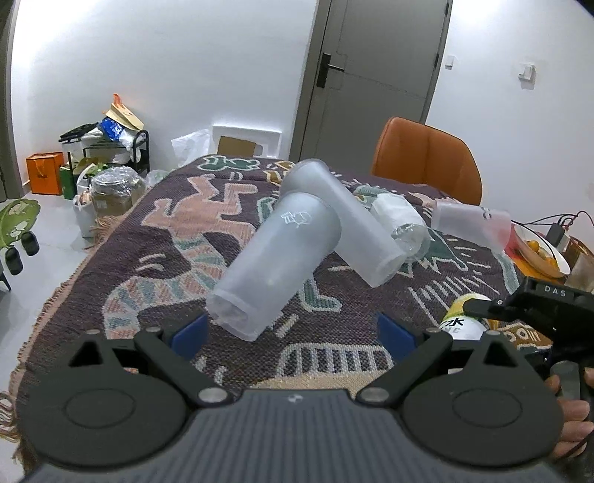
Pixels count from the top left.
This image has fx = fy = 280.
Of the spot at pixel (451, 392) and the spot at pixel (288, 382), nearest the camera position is the spot at pixel (451, 392).
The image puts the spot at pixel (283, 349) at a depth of 226 mm.
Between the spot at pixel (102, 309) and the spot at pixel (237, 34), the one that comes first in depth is the spot at pixel (102, 309).
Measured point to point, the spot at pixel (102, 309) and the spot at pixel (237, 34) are 1731 mm apart.
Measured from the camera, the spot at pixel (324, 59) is 1395 mm away.
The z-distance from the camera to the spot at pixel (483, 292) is 333 mm.
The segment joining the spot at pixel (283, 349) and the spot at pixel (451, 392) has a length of 186 mm.
